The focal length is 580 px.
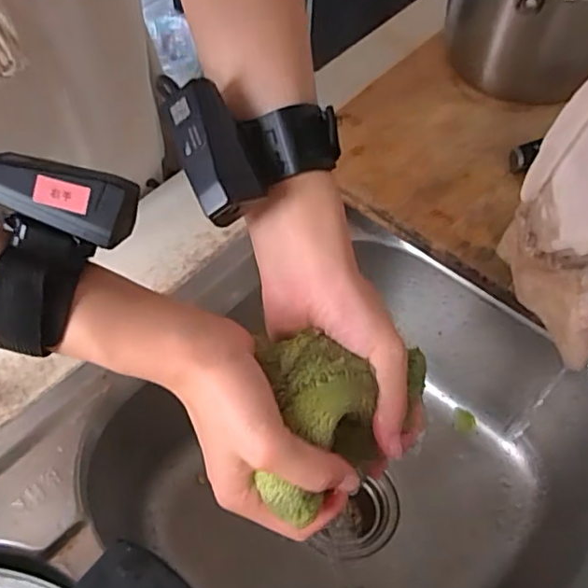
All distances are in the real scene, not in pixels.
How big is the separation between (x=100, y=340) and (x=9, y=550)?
0.686 feet

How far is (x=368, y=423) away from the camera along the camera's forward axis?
1.008 ft

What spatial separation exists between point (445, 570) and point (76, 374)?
38.7 centimetres

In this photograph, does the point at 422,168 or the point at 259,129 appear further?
the point at 422,168

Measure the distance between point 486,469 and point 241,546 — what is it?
0.868ft

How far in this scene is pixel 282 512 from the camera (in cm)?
27.1

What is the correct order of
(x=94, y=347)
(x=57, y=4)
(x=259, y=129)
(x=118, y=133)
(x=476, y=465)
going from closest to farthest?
1. (x=94, y=347)
2. (x=259, y=129)
3. (x=57, y=4)
4. (x=118, y=133)
5. (x=476, y=465)

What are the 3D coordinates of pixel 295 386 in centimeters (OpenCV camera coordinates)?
(0.0, 4.9, 29.0)

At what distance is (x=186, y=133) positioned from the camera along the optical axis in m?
0.31

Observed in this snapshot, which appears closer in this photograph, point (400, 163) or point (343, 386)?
point (343, 386)

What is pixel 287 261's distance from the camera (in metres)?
0.33

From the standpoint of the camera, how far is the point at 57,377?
0.44 metres

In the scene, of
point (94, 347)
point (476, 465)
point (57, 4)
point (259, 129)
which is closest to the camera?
point (94, 347)

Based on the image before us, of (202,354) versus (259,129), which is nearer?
(202,354)

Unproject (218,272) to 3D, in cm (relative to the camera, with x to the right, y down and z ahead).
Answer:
(-6.7, -1.6, 51.0)

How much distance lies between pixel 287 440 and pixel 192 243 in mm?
298

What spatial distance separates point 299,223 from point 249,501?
151mm

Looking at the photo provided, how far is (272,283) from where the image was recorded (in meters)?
0.34

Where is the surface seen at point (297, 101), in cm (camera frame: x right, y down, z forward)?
(0.1, -10.2, 32.9)

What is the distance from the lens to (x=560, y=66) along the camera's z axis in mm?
609

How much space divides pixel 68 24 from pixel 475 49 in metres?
0.39

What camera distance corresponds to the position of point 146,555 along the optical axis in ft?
1.13

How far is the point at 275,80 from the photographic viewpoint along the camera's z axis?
327mm
